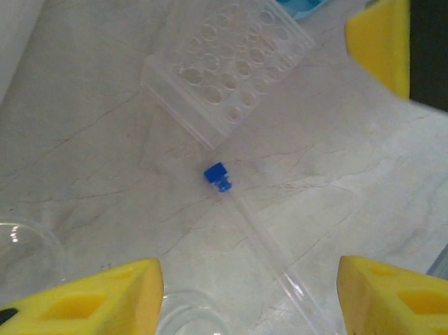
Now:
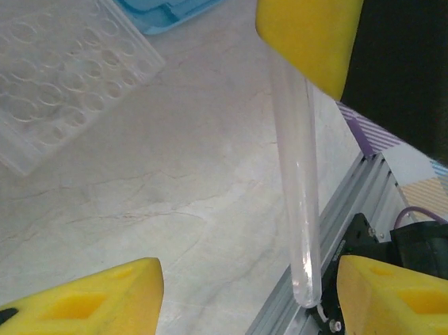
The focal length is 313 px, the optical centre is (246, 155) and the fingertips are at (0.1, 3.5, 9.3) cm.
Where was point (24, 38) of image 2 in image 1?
[208, 37]
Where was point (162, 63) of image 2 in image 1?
[312, 45]
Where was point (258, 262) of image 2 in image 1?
[410, 240]
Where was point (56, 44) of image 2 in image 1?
[230, 39]
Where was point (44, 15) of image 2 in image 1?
[219, 16]
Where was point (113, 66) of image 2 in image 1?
[272, 51]
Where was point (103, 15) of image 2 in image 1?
[262, 8]
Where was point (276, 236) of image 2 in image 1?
[429, 215]
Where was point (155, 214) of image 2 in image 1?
[311, 186]
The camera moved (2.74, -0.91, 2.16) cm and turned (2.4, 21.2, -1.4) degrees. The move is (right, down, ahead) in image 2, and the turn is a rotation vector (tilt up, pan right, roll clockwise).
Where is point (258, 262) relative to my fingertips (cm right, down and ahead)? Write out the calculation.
Same point in image 1: (410, 240)
Lens distortion: small, but the point shifts too little to triangulate reliably
Depth by eye ≈ 31.0 cm
Right of the camera = (x - centre x) × depth / focal length = (258 - 246) × 31.0 / 313 = 1.2 cm
Down from the camera = (y - centre y) × depth / focal length = (262 - 155) × 31.0 / 313 = 10.6 cm
From the fingertips = (right, down, depth) - fingertips = (1.2, 10.6, 31.0) - (0.1, 3.5, 9.3) = (1.1, 7.1, 21.7) cm
Between the fingers? no
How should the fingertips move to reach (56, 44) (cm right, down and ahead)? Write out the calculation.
Same point in image 1: (230, 39)
Lens distortion: small
Corrected for the turn = (230, 39) rotated by (-2.4, -21.2, 1.4) degrees = (110, 42)
Disparity in x = 110 - 56 = 54 px
Pixels from centre = 110 - 246 = -136 px
Depth = (focal length × move right - pixels from centre × move ahead) / disparity = (313 × 2.74 - (-136) × 2.16) / 54 = (857.62 - (-293.76)) / 54 = 1151.38 / 54 = 21.3 cm
Right of the camera ≈ -13.1 cm
Down from the camera ≈ -7.7 cm
From the fingertips = (right, down, depth) - fingertips = (-13.1, -7.7, 21.3) - (0.1, 3.5, 9.3) = (-13.2, -11.2, 12.0) cm
Between the fingers? no
